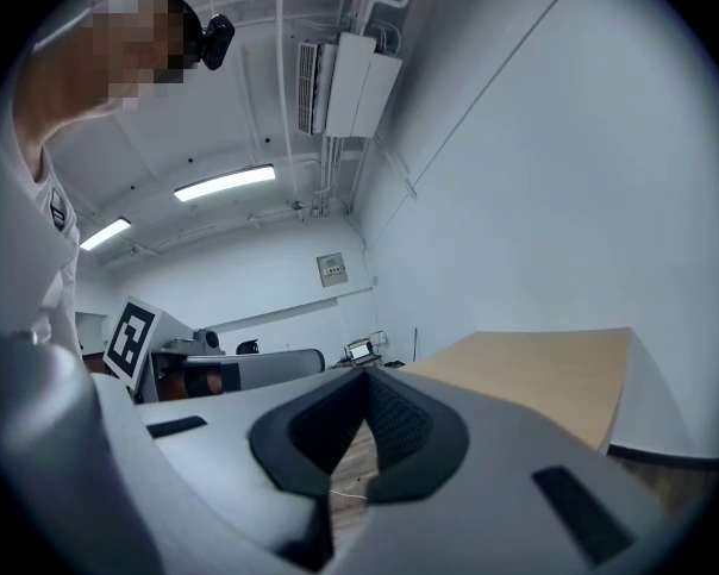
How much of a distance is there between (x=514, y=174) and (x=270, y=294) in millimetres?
3144

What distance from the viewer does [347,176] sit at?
239.8 cm

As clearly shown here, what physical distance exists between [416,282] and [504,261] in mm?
1019

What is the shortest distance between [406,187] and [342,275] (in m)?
1.817

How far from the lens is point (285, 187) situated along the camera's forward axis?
2.332 metres

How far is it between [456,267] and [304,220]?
2609 millimetres

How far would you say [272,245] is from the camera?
2815 millimetres

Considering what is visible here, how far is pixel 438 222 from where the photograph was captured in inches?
51.30

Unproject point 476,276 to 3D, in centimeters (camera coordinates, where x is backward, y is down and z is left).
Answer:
(-110.2, -7.1, -80.4)

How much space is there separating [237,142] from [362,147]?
4.999ft

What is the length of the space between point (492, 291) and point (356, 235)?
2.476 meters

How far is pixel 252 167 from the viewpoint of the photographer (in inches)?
57.87

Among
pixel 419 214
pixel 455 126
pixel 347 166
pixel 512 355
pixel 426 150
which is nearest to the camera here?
pixel 512 355

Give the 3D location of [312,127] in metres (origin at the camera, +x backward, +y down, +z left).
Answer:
(-1.276, -1.443, 0.431)

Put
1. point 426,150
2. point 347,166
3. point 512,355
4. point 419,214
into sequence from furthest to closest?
point 347,166 > point 419,214 > point 426,150 > point 512,355

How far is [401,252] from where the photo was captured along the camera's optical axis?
1969 mm

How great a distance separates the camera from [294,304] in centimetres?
281.0

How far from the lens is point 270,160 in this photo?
1.784 meters

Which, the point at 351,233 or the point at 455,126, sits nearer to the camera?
the point at 455,126

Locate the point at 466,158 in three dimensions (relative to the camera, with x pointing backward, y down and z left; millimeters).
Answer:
(-875, -801, -664)

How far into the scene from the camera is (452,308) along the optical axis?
1.411m

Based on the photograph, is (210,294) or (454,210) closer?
(454,210)
